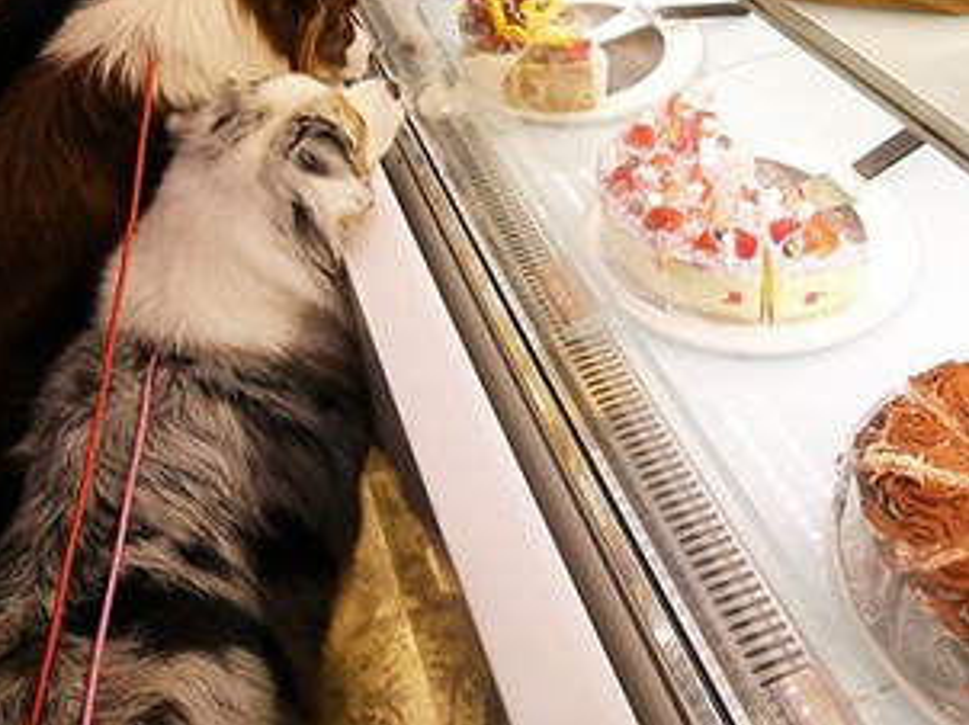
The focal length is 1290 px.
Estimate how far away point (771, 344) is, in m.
1.019
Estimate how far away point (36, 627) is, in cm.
95.9
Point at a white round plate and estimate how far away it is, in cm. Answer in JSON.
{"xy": [806, 332], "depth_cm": 102.4}
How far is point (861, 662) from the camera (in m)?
0.822
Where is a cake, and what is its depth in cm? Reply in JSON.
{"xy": [720, 226], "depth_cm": 106.4}
